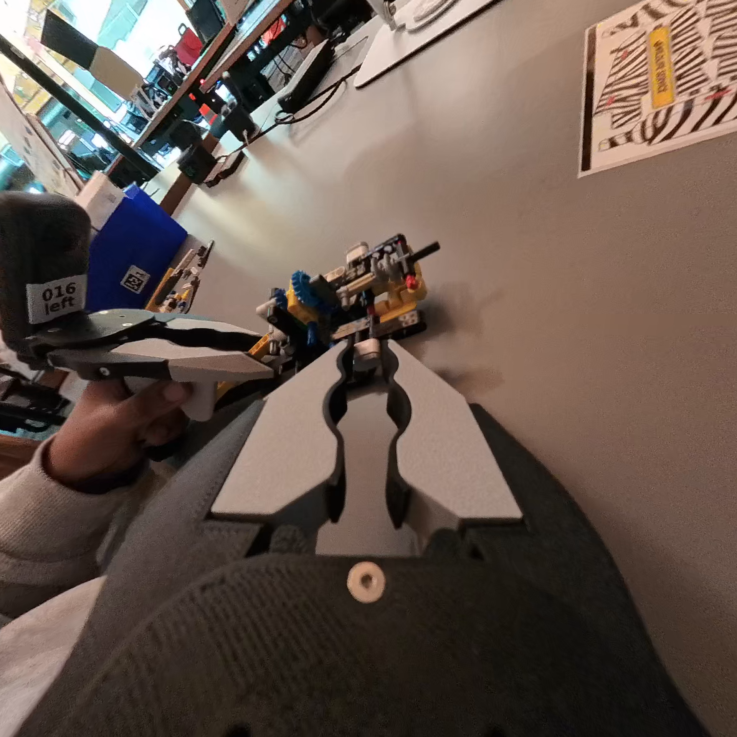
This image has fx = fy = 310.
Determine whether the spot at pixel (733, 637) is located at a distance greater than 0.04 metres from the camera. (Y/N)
Y
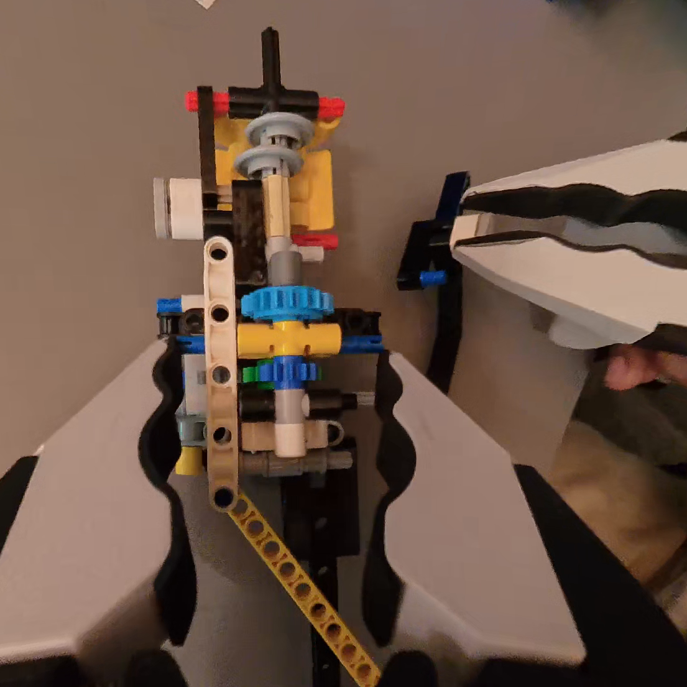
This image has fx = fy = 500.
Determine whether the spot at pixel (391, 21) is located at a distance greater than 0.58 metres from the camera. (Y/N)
N
